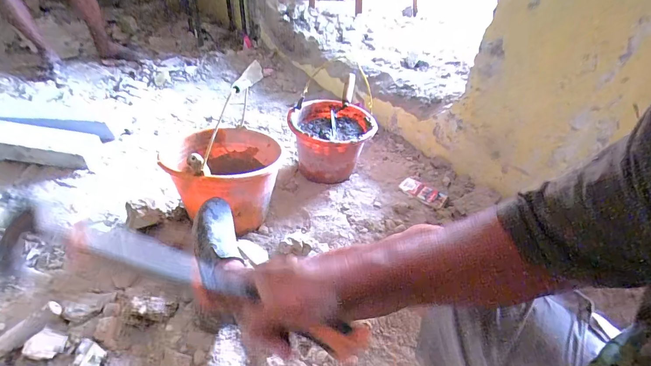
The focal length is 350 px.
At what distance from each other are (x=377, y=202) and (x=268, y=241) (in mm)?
353

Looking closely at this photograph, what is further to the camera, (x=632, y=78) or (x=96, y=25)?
(x=96, y=25)

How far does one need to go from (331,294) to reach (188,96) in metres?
1.53

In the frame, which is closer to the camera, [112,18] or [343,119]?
[343,119]

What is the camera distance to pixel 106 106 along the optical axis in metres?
1.53

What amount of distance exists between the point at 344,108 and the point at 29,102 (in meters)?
1.33

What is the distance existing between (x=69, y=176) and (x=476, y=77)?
1272 mm

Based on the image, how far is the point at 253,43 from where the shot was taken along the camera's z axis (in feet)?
6.45

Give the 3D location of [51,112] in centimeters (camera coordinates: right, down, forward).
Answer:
(-114.6, -29.6, 144.8)

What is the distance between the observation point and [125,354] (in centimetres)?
63.7

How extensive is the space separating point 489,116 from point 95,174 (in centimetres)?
124.0

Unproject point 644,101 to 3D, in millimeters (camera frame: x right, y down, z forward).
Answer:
(678, -173, 736)

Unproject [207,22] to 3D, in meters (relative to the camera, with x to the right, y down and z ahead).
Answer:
(-0.603, -0.819, 1.760)

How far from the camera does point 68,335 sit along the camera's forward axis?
26.12 inches

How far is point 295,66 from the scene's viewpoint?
158.9 centimetres

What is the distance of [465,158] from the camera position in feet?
3.69

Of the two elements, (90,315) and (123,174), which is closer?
(90,315)

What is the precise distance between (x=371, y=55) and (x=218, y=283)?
1.36 metres

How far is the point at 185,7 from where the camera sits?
5.381ft

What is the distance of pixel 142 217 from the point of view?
894mm

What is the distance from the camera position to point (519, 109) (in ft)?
3.12

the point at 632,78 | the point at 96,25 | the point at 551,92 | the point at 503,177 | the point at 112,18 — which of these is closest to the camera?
the point at 632,78

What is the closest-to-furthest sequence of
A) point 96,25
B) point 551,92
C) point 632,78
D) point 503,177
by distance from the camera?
point 632,78 < point 551,92 < point 503,177 < point 96,25
